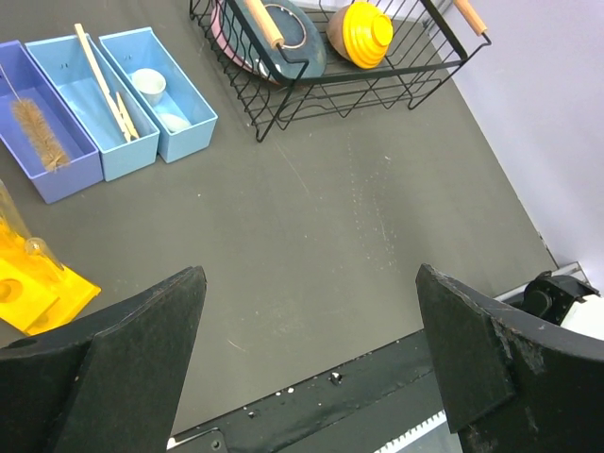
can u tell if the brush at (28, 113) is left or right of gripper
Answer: Left.
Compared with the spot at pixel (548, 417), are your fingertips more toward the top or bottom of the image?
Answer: Top.
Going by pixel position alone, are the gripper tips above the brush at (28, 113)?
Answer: No.
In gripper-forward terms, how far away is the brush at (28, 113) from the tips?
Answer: About 26.7 cm.
